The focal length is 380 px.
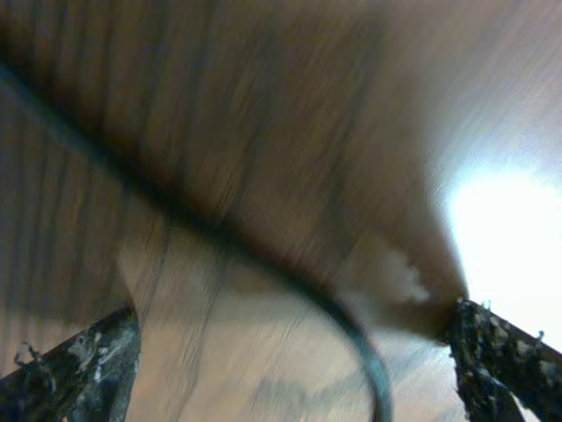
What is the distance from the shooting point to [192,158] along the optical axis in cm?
7.7

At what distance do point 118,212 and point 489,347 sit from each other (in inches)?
3.22

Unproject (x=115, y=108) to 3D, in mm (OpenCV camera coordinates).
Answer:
(-32, -20, 73)

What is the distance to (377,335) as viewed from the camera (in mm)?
95

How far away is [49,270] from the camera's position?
0.290 feet

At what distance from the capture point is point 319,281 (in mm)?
89

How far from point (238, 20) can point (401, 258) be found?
5.9cm

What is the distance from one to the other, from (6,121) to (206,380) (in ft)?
0.250

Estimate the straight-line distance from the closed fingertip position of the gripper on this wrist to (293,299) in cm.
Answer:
1.4

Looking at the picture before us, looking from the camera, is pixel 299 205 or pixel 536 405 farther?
pixel 299 205

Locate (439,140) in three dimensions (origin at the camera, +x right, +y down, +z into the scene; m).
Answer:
(0.032, -0.014, 0.075)

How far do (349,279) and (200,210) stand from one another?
37 mm

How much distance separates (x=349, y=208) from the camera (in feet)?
0.265

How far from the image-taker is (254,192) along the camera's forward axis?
0.261 feet

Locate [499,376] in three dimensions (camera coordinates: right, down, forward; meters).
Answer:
(0.041, 0.031, 0.071)

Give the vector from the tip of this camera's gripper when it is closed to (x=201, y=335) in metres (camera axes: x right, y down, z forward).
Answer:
(-0.022, -0.003, 0.001)

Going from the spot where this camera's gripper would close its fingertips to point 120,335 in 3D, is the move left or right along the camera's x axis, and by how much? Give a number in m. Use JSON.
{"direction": "left", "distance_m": 0.036}

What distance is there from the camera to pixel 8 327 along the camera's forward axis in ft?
0.313

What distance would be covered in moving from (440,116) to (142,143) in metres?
0.059

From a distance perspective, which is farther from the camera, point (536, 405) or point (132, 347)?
point (132, 347)

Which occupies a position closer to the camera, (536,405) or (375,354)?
(536,405)

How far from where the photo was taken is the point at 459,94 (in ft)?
0.234

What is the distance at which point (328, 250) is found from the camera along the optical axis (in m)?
0.085

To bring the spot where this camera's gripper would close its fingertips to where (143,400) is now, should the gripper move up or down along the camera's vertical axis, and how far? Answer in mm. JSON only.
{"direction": "down", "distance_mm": 17}
